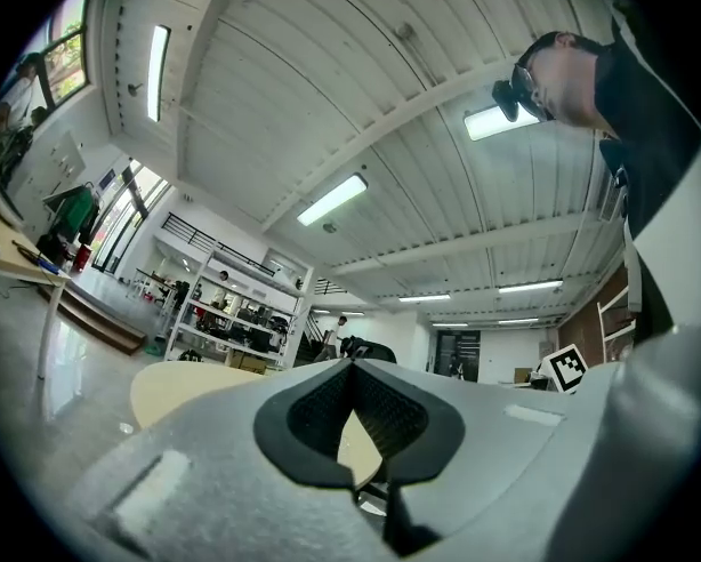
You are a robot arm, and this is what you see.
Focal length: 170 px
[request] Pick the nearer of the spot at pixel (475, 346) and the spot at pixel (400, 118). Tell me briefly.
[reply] The spot at pixel (400, 118), it seems.
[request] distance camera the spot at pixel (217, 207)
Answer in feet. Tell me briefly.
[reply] 8.3ft.
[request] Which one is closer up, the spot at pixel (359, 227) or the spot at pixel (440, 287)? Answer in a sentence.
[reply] That's the spot at pixel (359, 227).
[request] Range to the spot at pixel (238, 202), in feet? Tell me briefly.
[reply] Around 8.7ft.
